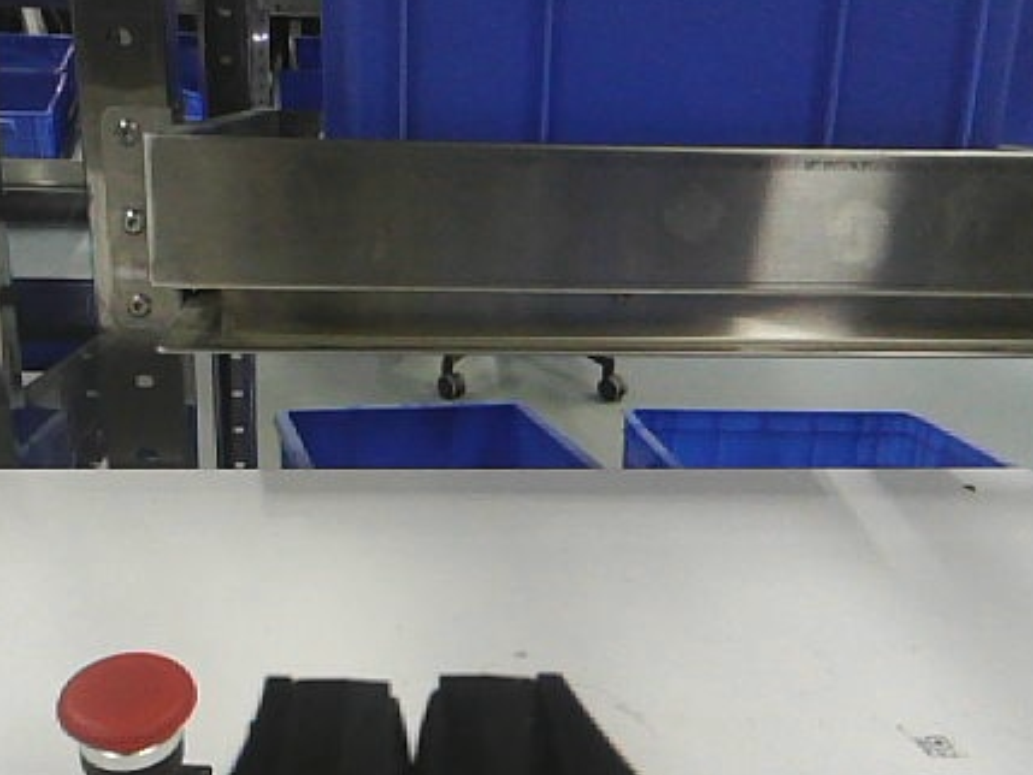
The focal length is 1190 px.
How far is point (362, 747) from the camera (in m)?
0.10
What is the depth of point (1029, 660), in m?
0.48
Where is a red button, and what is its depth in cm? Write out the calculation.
Position in the image: (121, 703)
Opposite edges: (58, 702), (196, 702)
Apparent span = 196 - 58 = 138 px
Physical span ≈ 3.8 cm
Distance from the camera = focal length × physical span / apparent span = 1190 × 3.8 / 138 = 32.8 cm
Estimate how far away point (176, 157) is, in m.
0.54
